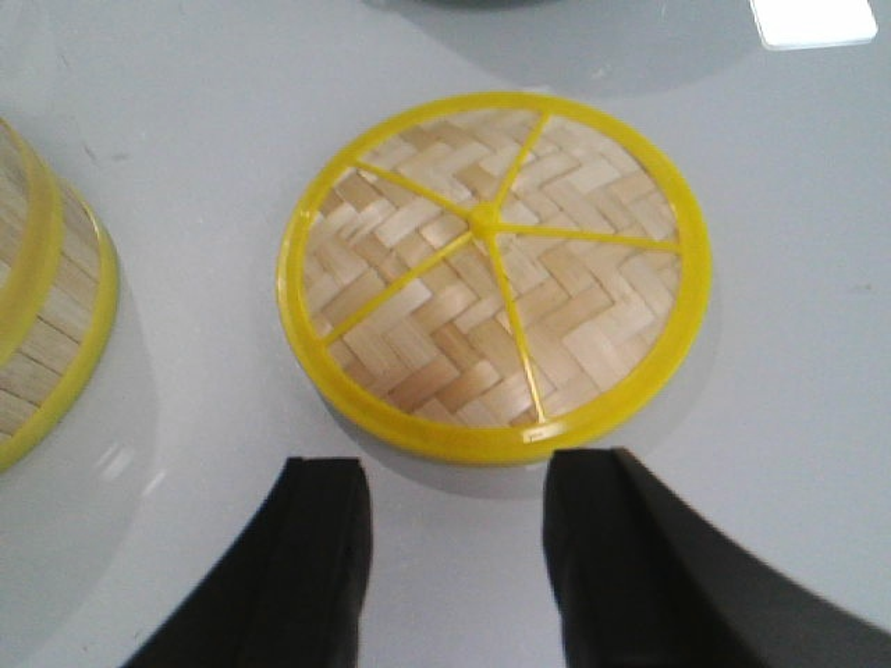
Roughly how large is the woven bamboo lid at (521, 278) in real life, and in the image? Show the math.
Physical size ≈ 21.6 cm
Opposite edges: (279, 278), (707, 278)
Size in the image = 707 - 279 = 428 px
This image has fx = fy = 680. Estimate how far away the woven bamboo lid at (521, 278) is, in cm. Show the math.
Depth = focal length × physical size / size in the image = 680 × 21.6 / 428 = 34.3 cm
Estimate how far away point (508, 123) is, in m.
0.38
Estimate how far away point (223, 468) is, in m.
0.34
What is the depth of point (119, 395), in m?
0.36
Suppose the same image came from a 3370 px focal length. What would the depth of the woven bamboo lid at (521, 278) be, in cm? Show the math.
Depth = focal length × physical size / size in the image = 3370 × 21.6 / 428 = 170.1 cm
